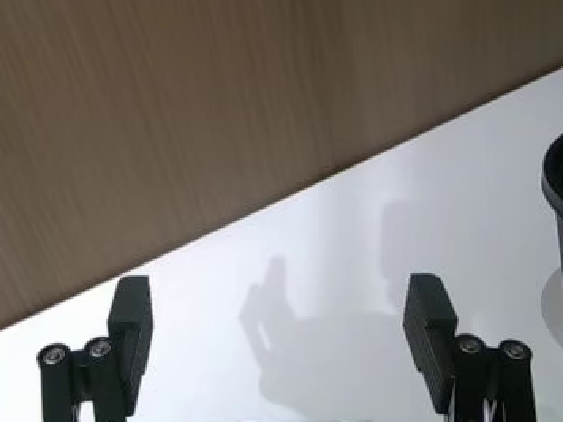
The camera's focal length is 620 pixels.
- Is the surface at x=560, y=40 nearer to the camera than the surface at x=57, y=253, or the other way round?
- Closer: the surface at x=57, y=253
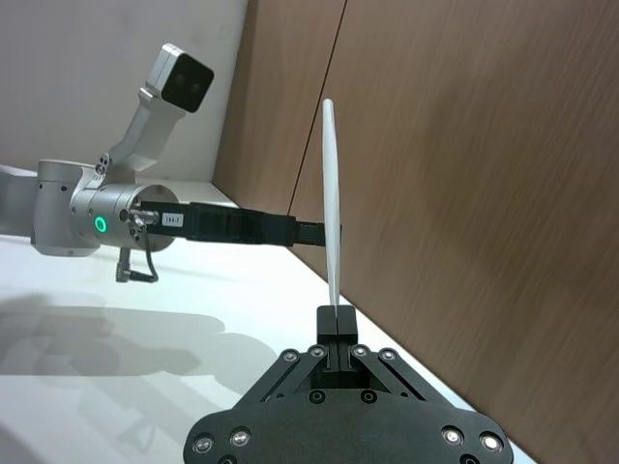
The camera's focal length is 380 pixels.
- Is the surface at x=37, y=117 nearer to the camera than the surface at x=191, y=102, or the other way round?
- Closer: the surface at x=191, y=102
